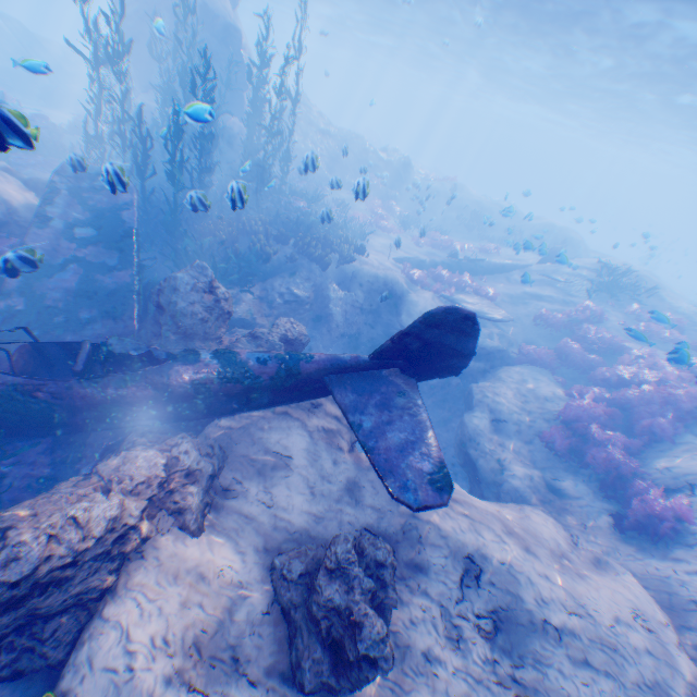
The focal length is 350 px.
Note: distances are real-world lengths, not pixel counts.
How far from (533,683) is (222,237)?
1291 centimetres

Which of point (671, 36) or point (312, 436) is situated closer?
point (312, 436)

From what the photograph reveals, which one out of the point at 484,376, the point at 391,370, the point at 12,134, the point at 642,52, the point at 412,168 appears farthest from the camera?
the point at 412,168

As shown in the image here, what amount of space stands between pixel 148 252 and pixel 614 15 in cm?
2338

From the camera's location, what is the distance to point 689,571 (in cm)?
679

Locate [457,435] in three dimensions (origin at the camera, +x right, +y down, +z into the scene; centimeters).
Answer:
(383, 303, 1220)

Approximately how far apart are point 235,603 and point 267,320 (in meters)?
7.93

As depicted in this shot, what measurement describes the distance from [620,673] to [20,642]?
7233 mm

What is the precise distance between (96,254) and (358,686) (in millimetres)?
9226

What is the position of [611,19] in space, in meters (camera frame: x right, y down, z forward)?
(12.74, -15.95, 16.88)

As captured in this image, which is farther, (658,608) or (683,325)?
(683,325)

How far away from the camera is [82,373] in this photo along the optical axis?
199 inches

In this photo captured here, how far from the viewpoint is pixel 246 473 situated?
5773 mm

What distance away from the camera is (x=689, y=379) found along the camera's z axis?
12.1 m

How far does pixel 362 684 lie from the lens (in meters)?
3.64

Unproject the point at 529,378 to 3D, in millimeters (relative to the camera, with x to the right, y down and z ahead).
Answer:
(6959, 1149, 13375)

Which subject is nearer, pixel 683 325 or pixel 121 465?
pixel 121 465

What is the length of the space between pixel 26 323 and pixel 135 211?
3.74 metres

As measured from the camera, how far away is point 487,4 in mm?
20250

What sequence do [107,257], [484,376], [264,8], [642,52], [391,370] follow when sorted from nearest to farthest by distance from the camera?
[391,370], [107,257], [484,376], [642,52], [264,8]

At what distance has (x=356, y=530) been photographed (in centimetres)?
539

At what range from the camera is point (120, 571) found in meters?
4.08

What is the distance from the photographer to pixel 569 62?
24812mm
